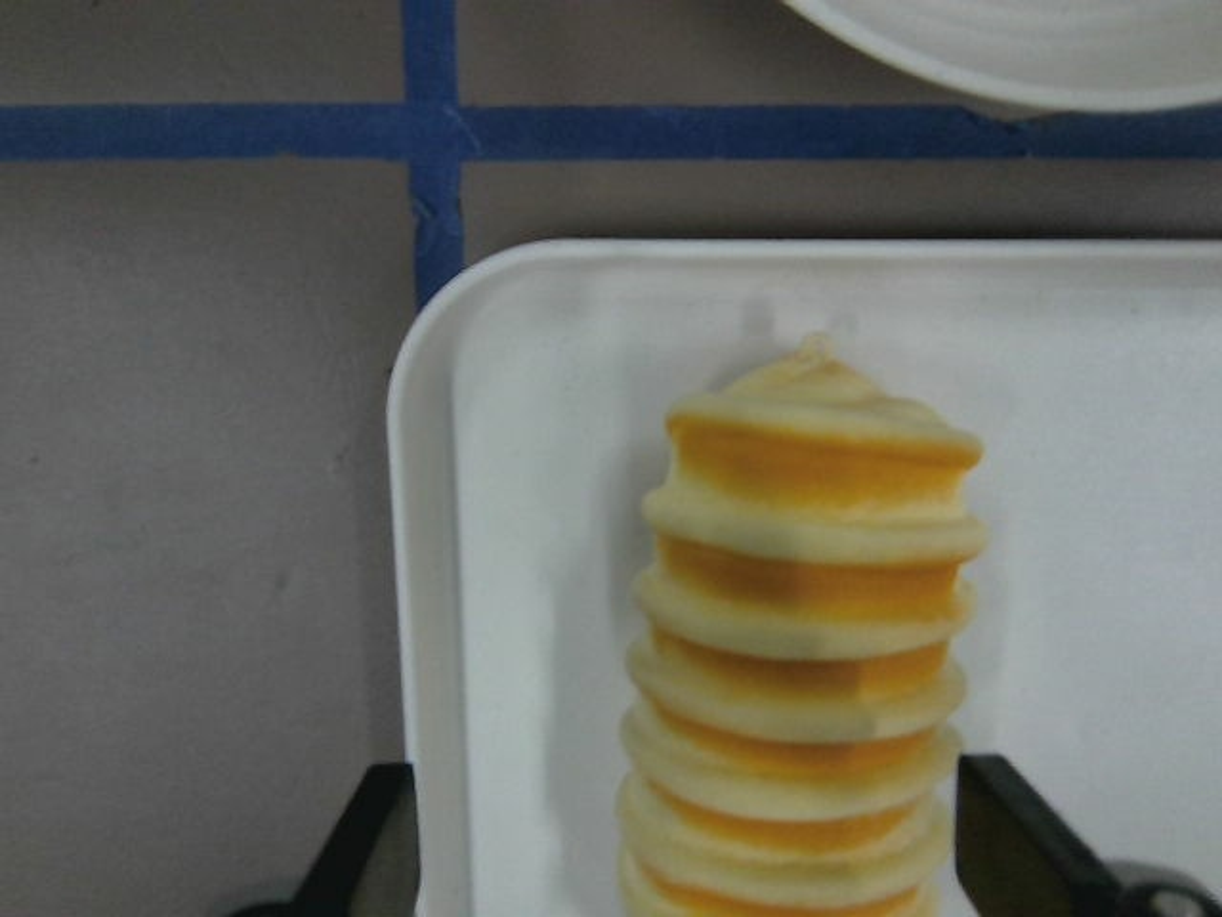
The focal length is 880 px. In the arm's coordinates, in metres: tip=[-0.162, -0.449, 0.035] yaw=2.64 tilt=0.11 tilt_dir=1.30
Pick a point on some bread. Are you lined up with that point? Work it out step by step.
Bread: at (804, 648)
Where the gripper would land: (679, 769)
Offset right in the image ≈ 0.020 m
Offset up in the image ≈ 0.027 m
Image right, in the arm's axes = (cos(yaw), sin(yaw)) = (cos(2.64), sin(2.64)) = (-0.877, 0.481)
Image up, in the arm's axes = (-sin(yaw), cos(yaw)) = (-0.481, -0.877)
Move = offset right × image right + offset up × image up = 0.020 × (-0.877, 0.481) + 0.027 × (-0.481, -0.877) = (-0.031, -0.014) m
New position = tip + move = (-0.162, -0.449) + (-0.031, -0.014) = (-0.193, -0.463) m
Length of the move = √((-0.031)² + (-0.014)²) = 0.034 m
Lined up (within 0.02 m)? 0.034 ≥ 0.02, so no
